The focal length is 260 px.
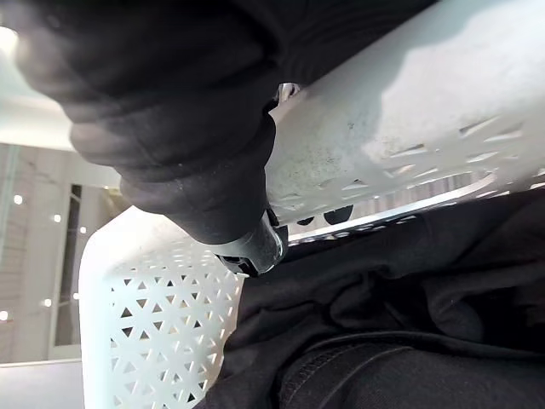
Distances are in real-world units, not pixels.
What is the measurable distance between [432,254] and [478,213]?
0.03 meters

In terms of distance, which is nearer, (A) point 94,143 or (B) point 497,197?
(A) point 94,143

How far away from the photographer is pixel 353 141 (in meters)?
0.07

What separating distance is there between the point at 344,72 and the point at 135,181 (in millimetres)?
58

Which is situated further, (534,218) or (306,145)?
(534,218)

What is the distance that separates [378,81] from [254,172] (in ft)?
0.12

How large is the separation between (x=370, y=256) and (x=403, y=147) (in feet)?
0.27

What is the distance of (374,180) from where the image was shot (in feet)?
0.28

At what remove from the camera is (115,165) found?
5.4 cm

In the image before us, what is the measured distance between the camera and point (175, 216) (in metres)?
0.07

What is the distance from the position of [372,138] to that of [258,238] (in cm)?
4.7

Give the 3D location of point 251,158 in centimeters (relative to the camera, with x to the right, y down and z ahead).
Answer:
(-0.3, -1.3, 6.1)

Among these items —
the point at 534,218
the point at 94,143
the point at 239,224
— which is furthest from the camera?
the point at 534,218

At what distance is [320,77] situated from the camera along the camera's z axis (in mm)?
70

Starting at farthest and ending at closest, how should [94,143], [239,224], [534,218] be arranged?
[534,218] → [239,224] → [94,143]

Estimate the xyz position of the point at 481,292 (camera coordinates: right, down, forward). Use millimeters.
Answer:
(102, 38, 122)

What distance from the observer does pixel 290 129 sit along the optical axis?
7.8 centimetres

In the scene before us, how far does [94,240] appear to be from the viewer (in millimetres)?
121

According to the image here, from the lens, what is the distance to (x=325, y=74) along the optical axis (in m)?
0.07

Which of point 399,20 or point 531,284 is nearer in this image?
point 399,20

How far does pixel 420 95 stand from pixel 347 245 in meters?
0.10

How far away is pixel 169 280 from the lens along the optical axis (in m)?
0.17

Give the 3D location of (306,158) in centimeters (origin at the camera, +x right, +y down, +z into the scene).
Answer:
(1.2, -1.7, 8.0)
